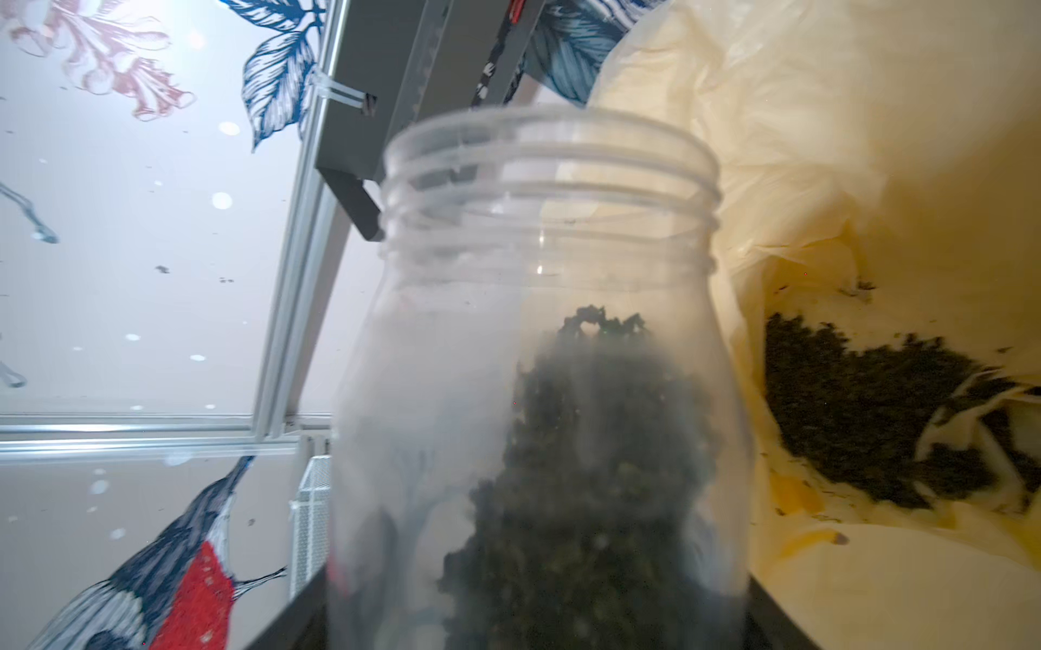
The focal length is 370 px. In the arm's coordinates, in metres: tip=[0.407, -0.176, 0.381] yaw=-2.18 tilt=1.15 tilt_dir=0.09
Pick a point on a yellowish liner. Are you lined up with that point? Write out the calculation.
Yellowish liner: pixel (817, 142)
Where the gripper would land if it went straight down: (884, 467)
Error right in the image ≈ 0.045 m (as if seen from straight overhead; perspective puts the point's pixel left of the landing spot)
Error up in the image ≈ 0.170 m
Image right, in the arm's axes = (cos(yaw), sin(yaw)) = (cos(-2.18), sin(-2.18)) = (-0.572, -0.820)
Image up, in the arm's axes = (-sin(yaw), cos(yaw)) = (0.820, -0.572)
Move = error right × image right + error up × image up = 0.045 × (-0.572, -0.820) + 0.170 × (0.820, -0.572) = (0.114, -0.134) m
Goal = tip + move = (0.407, -0.176) + (0.114, -0.134) = (0.521, -0.310) m
Distance to move = √(0.114² + (-0.134)²) = 0.176 m
Lined up (within 0.02 m)? 0.176 ≥ 0.02, so no
